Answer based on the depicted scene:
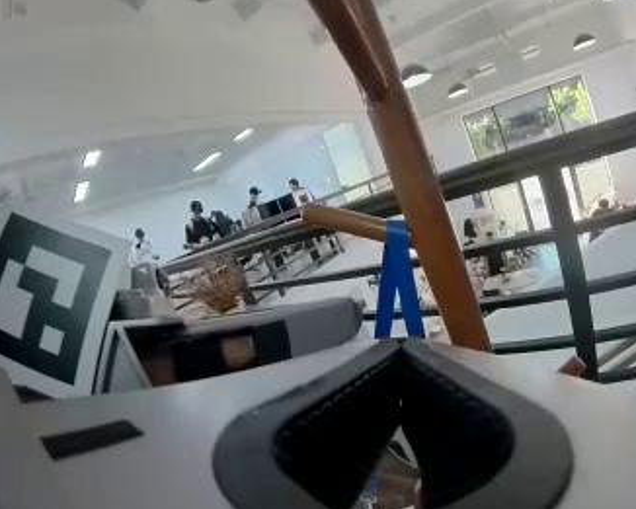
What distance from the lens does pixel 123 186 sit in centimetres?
493.3

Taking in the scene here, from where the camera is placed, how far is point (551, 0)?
2665mm

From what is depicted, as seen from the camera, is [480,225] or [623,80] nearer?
[623,80]

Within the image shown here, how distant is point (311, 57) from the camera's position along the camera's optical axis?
13.040 feet

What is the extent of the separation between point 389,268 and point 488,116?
6.041m

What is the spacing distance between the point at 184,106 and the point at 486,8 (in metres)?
4.763

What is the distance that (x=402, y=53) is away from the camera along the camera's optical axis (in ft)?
14.669

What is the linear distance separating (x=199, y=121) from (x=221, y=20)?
1.267 metres

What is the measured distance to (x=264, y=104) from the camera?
3.707 metres

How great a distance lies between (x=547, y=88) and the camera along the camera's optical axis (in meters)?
3.705

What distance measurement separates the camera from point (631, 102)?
2.804 meters

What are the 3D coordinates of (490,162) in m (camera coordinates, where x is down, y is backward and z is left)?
(-0.218, -0.612, -0.414)

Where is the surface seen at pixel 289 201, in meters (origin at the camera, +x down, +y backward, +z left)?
(-0.754, -4.352, 0.424)

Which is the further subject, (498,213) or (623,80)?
(498,213)

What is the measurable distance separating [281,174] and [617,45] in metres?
6.473

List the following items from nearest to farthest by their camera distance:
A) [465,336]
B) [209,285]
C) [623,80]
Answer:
1. [465,336]
2. [209,285]
3. [623,80]

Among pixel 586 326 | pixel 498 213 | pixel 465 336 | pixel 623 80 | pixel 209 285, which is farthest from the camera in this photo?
pixel 498 213

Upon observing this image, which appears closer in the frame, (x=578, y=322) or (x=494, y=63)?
(x=578, y=322)

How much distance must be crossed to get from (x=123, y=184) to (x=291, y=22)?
3.860 meters

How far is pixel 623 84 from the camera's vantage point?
2.757 meters

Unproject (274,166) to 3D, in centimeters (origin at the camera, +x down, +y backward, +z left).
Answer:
(-157.7, -539.2, 84.2)

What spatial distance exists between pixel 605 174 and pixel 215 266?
7.015 m

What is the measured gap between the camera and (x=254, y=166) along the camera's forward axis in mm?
5464
